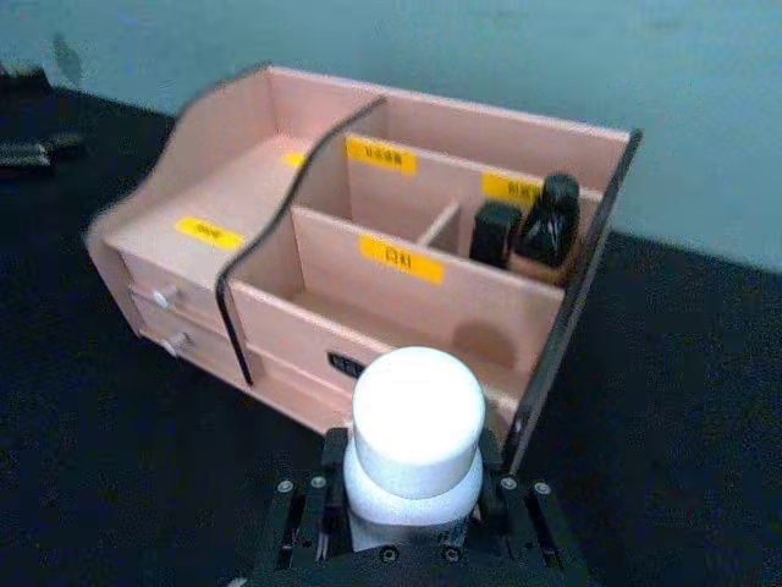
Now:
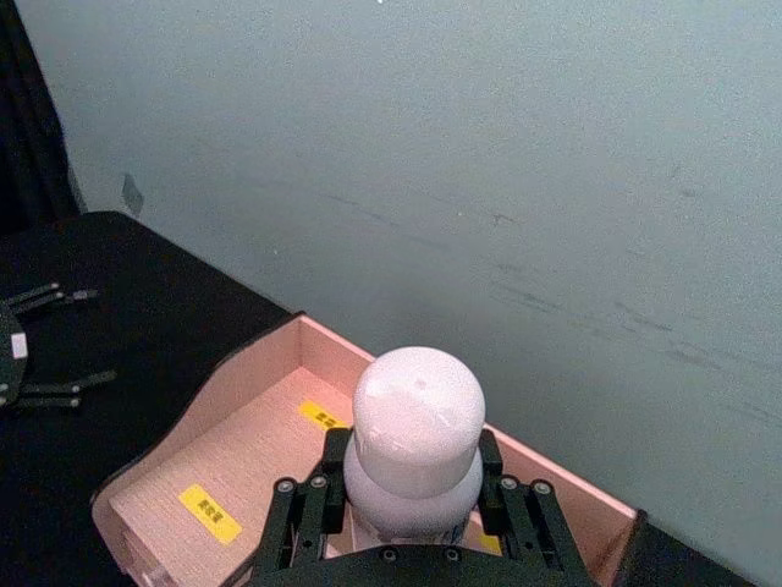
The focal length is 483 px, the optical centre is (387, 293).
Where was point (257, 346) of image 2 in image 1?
[226, 91]
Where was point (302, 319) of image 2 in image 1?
[271, 71]
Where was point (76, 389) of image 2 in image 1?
[42, 149]
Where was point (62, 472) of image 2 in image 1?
[55, 277]
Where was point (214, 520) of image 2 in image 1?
[214, 236]
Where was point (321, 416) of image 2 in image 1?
hidden
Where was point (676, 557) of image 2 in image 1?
[667, 255]
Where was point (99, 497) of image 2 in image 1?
[91, 235]
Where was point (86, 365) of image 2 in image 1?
[56, 201]
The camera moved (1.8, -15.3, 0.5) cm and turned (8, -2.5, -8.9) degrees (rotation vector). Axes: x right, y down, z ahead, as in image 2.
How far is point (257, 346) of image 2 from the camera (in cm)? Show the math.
Same point in image 1: (226, 91)
Lens distortion: small
With the camera's turn undone = (226, 91) rotated by (-8, 2.5, 8.9) degrees = (282, 149)
Disparity in y = 149 - 346 = -197 px
Pixels from centre = 149 - 293 = -144 px
Depth = (focal length · move down - pixels from centre · move ahead) / disparity = (483 · (-15.3) - (-144) · 0.5) / (-197) = (-7389.9 - (-72)) / (-197) = -7317.9 / (-197) = 37.1 cm
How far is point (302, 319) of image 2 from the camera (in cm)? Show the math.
Same point in image 1: (271, 71)
Lens distortion: small
With the camera's turn undone = (271, 71) rotated by (-8, 2.5, 8.9) degrees = (327, 137)
Disparity in y = 137 - 319 = -182 px
Pixels from centre = 137 - 293 = -156 px
Depth = (focal length · move down - pixels from centre · move ahead) / disparity = (483 · (-15.3) - (-156) · 0.5) / (-182) = (-7389.9 - (-78)) / (-182) = -7311.9 / (-182) = 40.2 cm
